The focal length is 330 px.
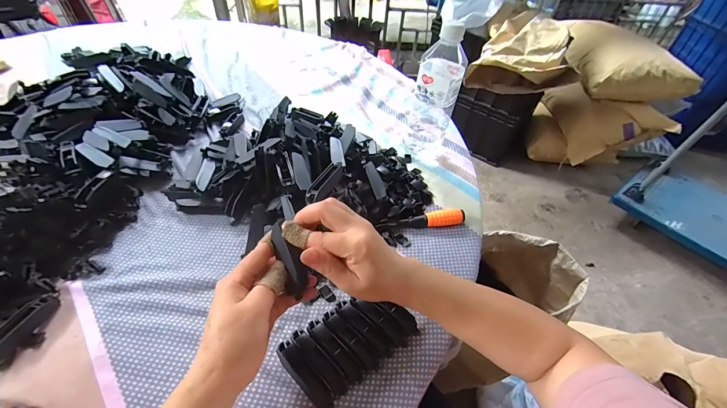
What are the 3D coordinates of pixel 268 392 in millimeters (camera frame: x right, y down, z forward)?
(-89, 178, 307)

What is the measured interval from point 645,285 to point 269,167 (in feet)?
5.734

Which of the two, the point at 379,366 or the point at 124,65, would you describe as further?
the point at 124,65

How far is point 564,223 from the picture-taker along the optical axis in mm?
1630

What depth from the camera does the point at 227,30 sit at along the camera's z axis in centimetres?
93.0

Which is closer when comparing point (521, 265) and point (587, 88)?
point (521, 265)

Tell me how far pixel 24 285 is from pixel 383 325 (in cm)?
39.0

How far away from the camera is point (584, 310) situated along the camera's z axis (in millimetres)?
1314

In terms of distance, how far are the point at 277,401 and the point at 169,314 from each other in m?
0.153

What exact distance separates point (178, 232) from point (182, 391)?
0.829ft

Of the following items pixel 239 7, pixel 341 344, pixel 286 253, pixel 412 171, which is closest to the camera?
pixel 286 253

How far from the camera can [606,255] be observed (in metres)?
1.534

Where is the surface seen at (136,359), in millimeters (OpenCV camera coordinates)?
(-223, 154, 321)

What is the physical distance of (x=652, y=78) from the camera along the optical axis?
158.8 cm

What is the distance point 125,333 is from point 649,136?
7.527 ft

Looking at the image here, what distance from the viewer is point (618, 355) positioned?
2.654 feet

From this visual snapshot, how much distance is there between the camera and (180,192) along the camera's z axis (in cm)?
45.5

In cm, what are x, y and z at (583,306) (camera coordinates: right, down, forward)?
(88.6, 41.4, 131.3)

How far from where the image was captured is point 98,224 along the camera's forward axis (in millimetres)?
402

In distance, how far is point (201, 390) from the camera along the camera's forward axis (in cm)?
22.7

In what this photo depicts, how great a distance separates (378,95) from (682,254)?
1693 millimetres

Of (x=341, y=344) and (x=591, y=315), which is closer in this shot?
(x=341, y=344)

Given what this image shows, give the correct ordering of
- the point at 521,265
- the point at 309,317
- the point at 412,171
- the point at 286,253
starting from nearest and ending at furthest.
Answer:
1. the point at 286,253
2. the point at 309,317
3. the point at 412,171
4. the point at 521,265
